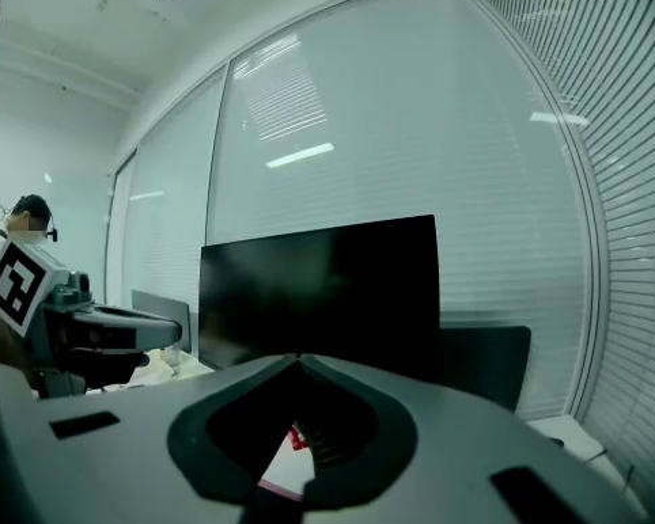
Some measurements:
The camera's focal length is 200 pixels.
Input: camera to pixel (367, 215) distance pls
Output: 21.4 in.
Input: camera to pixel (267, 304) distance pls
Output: 17.1 in.
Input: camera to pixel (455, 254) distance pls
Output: 18.3 in.
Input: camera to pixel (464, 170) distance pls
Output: 17.9 in.
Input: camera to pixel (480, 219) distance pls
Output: 17.4 in.
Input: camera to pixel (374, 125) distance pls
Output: 21.2 in.
